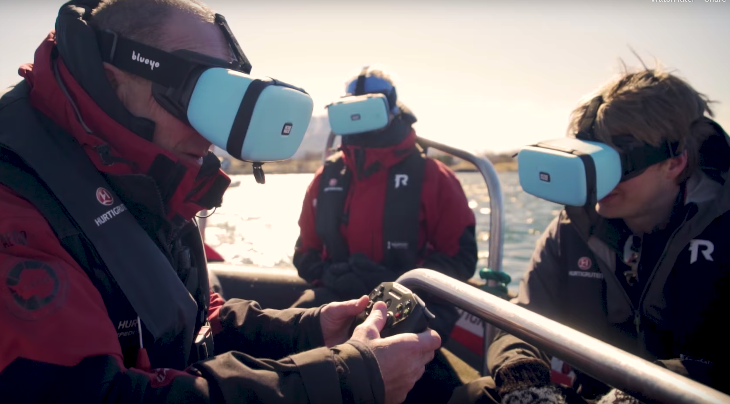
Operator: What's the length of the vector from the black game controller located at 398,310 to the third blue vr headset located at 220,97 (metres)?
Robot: The distance is about 0.342 metres.
